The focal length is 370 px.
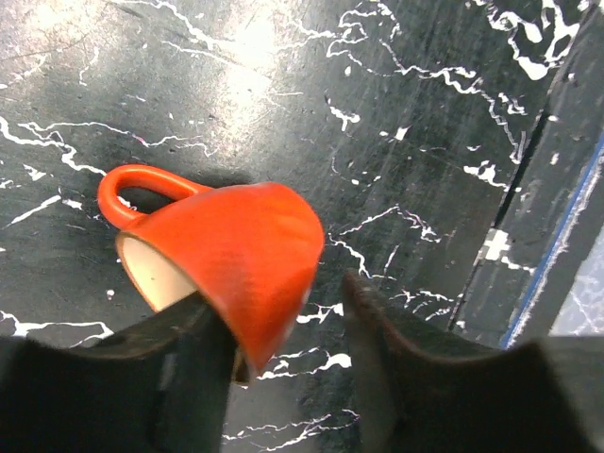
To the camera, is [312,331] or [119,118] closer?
[119,118]

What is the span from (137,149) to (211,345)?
8.0 cm

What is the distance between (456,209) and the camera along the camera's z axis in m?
0.217

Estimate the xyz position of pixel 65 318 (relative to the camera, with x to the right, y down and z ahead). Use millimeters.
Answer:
(-89, 35, 143)

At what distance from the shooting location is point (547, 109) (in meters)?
0.230

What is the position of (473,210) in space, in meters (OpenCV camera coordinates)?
(0.108, -0.011, 0.224)

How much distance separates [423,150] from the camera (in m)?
0.193

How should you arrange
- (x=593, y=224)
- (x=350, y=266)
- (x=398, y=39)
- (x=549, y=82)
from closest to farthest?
1. (x=398, y=39)
2. (x=350, y=266)
3. (x=549, y=82)
4. (x=593, y=224)

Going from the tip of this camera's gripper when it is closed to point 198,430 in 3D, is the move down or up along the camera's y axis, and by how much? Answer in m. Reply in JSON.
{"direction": "down", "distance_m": 0.028}

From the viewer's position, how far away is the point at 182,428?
75 millimetres

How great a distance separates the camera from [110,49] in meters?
0.123

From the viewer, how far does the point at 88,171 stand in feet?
0.430

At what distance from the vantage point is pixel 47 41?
11.5cm

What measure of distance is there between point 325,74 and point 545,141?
0.562 feet

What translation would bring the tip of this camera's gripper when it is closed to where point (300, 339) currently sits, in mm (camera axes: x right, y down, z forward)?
(5, 39, 47)

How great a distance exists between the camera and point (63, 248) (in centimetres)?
13.5

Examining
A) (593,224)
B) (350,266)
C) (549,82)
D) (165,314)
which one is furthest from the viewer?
(593,224)

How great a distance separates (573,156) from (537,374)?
287mm

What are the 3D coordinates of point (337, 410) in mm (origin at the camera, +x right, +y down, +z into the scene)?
(26, 111, 226)

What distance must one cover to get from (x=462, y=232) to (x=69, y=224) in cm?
20.7

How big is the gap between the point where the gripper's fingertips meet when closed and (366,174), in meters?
0.067

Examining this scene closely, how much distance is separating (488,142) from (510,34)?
57mm

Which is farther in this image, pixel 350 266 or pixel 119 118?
pixel 350 266

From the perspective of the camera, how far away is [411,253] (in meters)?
0.212

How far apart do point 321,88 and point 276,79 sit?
0.021 meters

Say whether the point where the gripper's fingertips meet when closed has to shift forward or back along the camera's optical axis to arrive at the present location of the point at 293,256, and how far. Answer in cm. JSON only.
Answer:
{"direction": "back", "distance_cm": 3.4}

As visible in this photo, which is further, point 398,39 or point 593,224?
point 593,224
